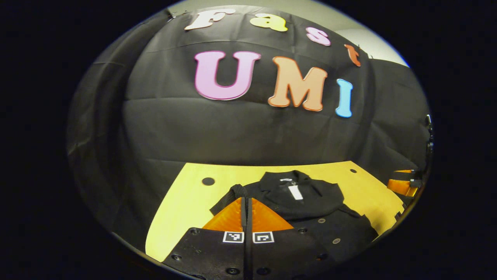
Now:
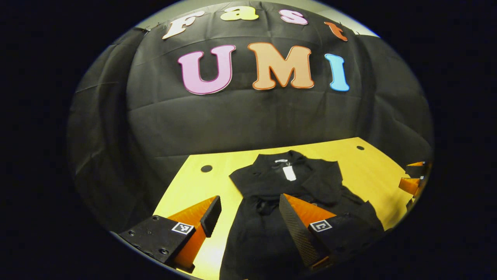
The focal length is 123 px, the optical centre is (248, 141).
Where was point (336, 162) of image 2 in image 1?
[336, 184]
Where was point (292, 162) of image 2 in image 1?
[298, 182]
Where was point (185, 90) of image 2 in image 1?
[194, 91]
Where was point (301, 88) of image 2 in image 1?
[311, 111]
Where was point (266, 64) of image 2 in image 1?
[286, 81]
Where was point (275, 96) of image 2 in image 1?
[285, 115]
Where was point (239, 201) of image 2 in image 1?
hidden
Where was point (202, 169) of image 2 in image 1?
[204, 181]
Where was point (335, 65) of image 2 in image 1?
[344, 91]
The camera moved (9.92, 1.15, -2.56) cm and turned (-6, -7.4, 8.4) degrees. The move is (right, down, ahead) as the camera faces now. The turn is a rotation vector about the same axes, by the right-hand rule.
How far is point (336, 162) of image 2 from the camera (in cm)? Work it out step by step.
Same point in image 1: (336, 184)
Lens distortion: too large to triangulate
Depth ≈ 39.1 cm
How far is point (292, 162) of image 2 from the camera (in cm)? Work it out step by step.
Same point in image 1: (298, 182)
Lens distortion: too large to triangulate
Depth ≈ 43.6 cm
